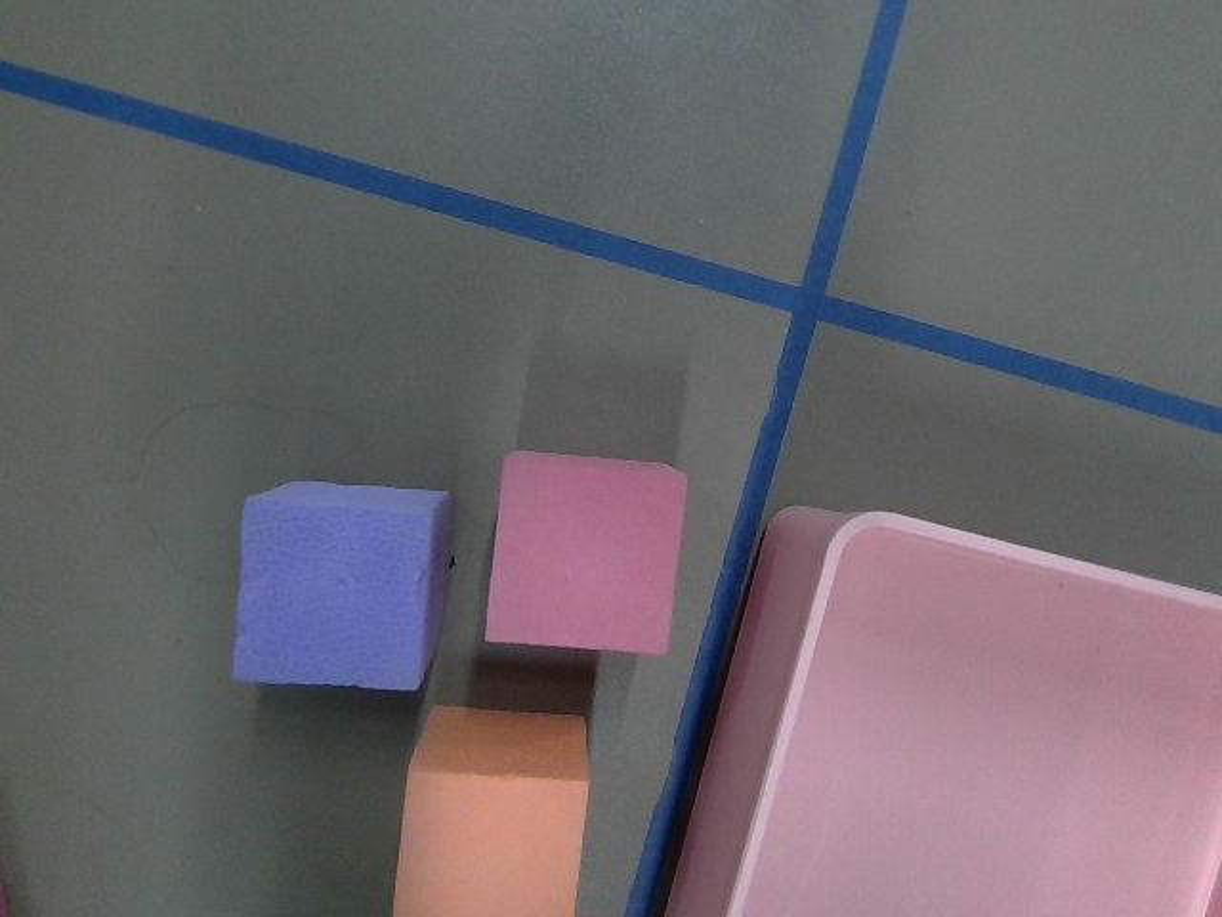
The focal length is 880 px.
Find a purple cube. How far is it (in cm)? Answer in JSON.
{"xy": [346, 564], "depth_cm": 27.8}
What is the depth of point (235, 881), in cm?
34.1
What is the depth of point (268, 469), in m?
0.333
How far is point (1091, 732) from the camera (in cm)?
35.7
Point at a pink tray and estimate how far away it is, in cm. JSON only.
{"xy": [969, 725], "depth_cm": 35.2}
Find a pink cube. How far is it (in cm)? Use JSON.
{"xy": [587, 526], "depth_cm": 28.3}
